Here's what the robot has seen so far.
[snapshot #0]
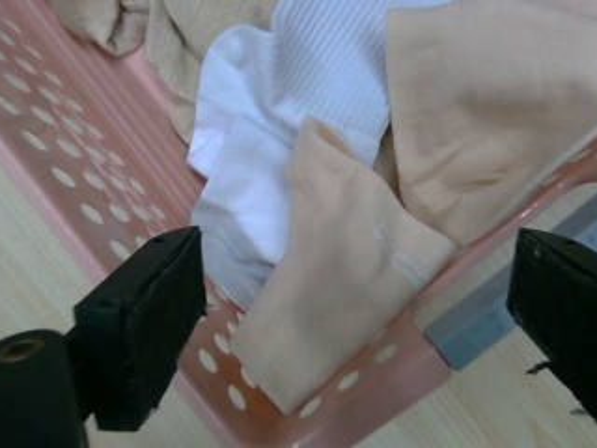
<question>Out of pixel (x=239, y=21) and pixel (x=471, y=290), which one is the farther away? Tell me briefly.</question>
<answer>Looks like pixel (x=239, y=21).</answer>
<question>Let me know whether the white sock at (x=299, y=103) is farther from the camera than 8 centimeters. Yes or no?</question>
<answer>yes</answer>
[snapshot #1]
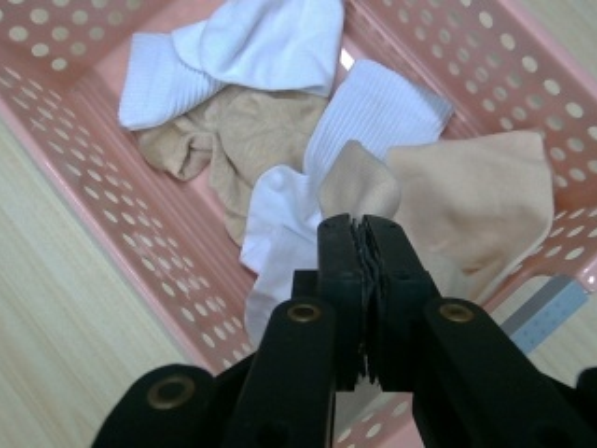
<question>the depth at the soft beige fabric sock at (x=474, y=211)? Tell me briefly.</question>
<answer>About 20.3 centimeters from the camera.</answer>
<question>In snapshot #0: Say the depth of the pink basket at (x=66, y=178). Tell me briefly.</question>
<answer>The depth is 13.7 centimeters.</answer>
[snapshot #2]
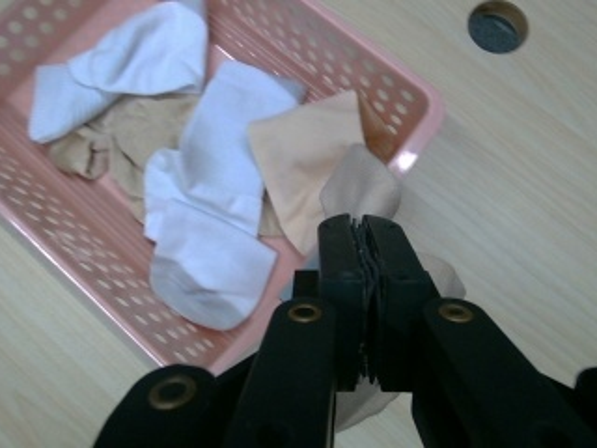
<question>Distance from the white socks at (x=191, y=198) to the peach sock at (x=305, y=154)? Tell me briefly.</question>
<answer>About 8.6 centimeters, straight-line.</answer>
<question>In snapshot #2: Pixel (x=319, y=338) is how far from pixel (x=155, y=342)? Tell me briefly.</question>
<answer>About 17.5 centimeters, straight-line.</answer>
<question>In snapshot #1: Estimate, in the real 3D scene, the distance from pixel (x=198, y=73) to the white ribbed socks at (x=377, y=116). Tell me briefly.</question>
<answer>Estimated: 11.3 centimeters.</answer>
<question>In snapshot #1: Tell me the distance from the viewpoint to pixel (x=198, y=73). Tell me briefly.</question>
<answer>25.1 centimeters from the camera.</answer>
